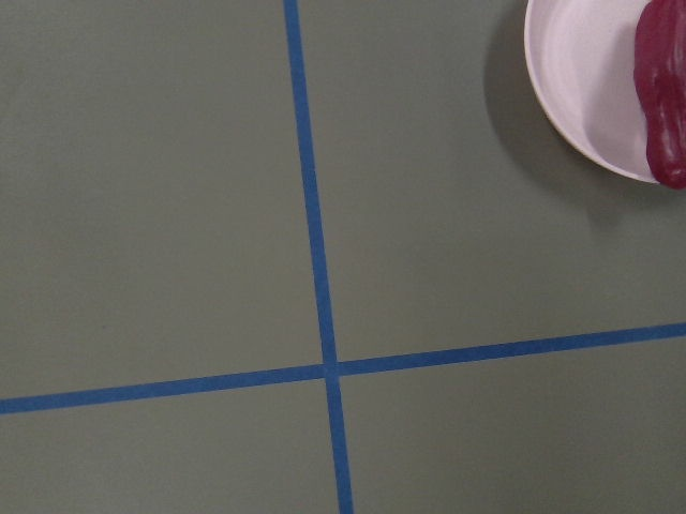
The depth of the spot at pixel <114, 265> is 34.7 cm.
The distance of the spot at pixel <114, 265> from the spot at pixel <164, 480> is about 15.4 cm.
The spot at pixel <77, 100> and the spot at pixel <494, 458> are 39.2 cm apart.
The segment joining the spot at pixel <467, 109> and the spot at pixel <190, 436> has a length of 30.7 cm.
Measured from the camera, the spot at pixel <164, 480> is 34.4 cm away.
